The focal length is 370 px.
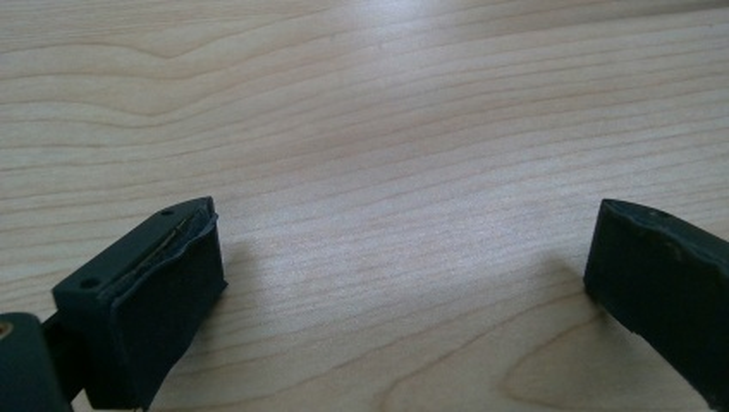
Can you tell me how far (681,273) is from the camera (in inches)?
2.44

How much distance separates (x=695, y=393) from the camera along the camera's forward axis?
8.3 cm

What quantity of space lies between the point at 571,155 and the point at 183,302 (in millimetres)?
111

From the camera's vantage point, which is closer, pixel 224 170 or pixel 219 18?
pixel 224 170

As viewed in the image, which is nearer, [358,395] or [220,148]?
[358,395]

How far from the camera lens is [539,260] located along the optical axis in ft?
0.324

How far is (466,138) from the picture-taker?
11.5cm

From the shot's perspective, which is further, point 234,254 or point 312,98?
point 312,98

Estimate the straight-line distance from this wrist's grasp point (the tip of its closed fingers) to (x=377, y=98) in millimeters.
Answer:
43

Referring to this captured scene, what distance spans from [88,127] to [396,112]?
0.321ft

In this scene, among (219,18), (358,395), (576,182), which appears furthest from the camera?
(219,18)

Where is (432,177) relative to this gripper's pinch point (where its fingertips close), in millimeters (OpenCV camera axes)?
(10, -16, -4)

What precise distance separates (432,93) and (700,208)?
84 mm

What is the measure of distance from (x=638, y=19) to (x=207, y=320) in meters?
0.175

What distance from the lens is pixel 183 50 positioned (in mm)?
131

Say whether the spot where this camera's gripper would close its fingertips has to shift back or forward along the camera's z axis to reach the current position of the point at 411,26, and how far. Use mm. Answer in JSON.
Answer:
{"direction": "forward", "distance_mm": 21}

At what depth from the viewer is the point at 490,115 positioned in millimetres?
118

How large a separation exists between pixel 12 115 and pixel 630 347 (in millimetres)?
191

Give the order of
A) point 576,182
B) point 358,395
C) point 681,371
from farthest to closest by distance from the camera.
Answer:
point 576,182 > point 358,395 > point 681,371

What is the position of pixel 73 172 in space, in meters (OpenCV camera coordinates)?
(-0.088, -0.010, 0.111)

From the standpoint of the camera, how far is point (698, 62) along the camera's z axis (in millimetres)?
126

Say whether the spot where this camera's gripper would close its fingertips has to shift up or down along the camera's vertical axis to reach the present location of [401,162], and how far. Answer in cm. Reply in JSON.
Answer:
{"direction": "up", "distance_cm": 2.1}

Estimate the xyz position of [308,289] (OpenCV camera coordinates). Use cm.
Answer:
(-1.5, 2.1, 9.7)

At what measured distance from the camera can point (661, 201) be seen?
0.105 metres

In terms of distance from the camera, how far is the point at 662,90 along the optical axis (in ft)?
0.399

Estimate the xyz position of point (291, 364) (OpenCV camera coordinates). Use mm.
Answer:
(-18, 38, 89)

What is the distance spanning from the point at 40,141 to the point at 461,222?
5.17 inches
